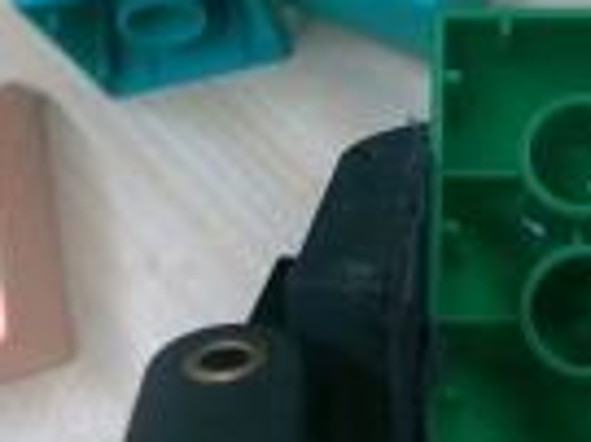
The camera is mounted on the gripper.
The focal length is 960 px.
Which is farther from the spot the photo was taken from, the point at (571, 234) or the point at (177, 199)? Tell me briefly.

My answer is the point at (177, 199).

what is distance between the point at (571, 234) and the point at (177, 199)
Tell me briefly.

Straight line: 3.3 inches.

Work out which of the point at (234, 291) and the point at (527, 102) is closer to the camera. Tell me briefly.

Looks like the point at (527, 102).

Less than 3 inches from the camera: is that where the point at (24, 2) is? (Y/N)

N

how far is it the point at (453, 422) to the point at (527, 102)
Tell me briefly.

About 1.3 inches, straight-line.

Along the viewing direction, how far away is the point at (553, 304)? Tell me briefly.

Looks like 3.5 inches.

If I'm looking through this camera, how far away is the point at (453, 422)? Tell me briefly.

3.5 inches from the camera.

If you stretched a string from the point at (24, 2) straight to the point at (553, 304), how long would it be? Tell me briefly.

Close to 3.6 inches.

